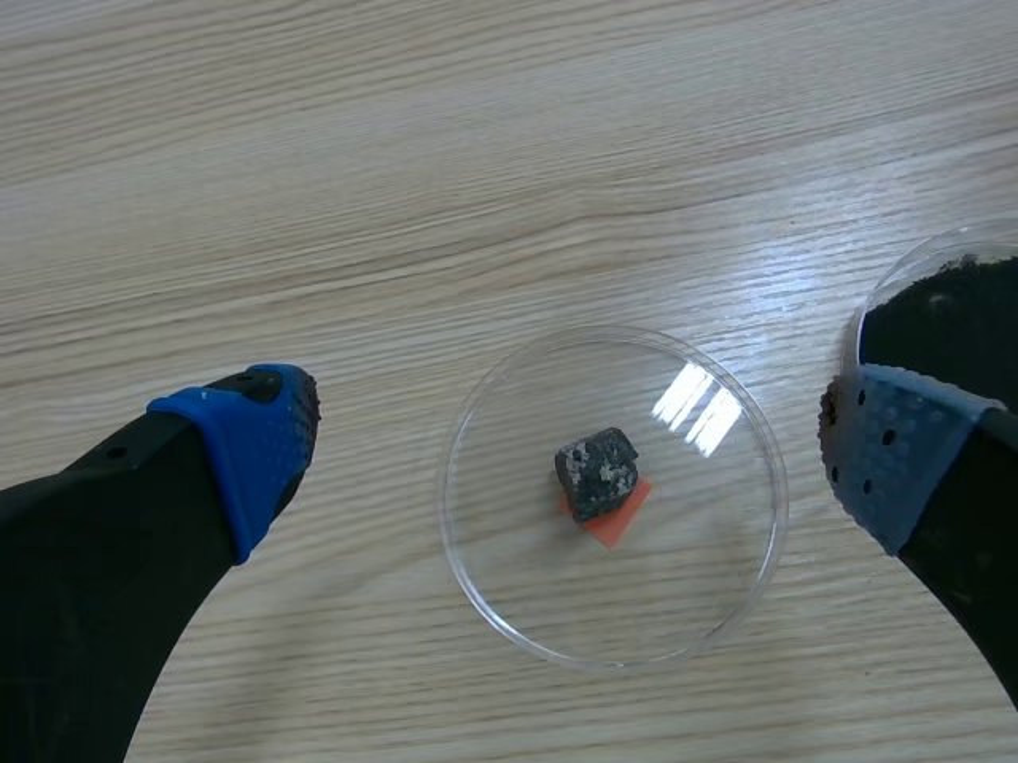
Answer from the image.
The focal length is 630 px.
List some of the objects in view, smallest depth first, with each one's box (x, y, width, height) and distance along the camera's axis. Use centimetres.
black rock: [555, 428, 83, 95], 16.2 cm
clear petri dish: [437, 327, 350, 345], 16.8 cm
orange paper square: [560, 478, 92, 70], 17.2 cm
black powder: [859, 256, 159, 156], 17.5 cm
clear petri dish: [841, 219, 177, 151], 18.4 cm

